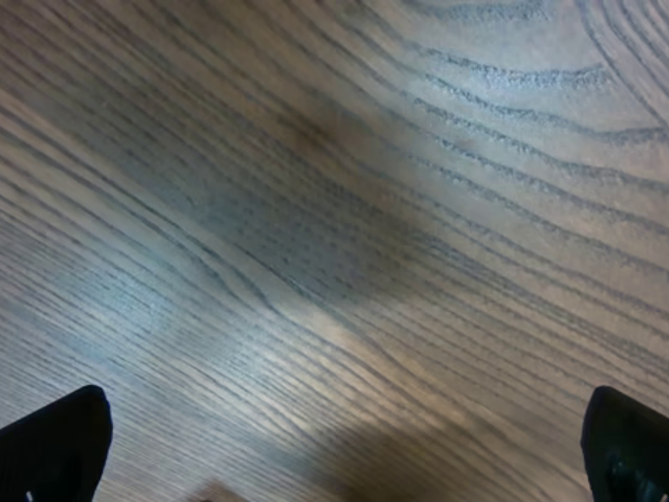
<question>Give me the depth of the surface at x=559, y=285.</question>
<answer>17.0 cm.</answer>
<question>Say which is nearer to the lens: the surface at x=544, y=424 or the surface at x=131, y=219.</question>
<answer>The surface at x=131, y=219.</answer>
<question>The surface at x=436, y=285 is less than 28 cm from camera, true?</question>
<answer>Yes.</answer>
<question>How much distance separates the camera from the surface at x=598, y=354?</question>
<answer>18.3 cm.</answer>
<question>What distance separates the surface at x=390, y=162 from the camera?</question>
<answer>15.1 cm.</answer>
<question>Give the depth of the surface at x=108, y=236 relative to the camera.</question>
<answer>16.1 cm.</answer>
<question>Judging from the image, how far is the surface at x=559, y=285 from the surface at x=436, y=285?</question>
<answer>4.7 cm.</answer>
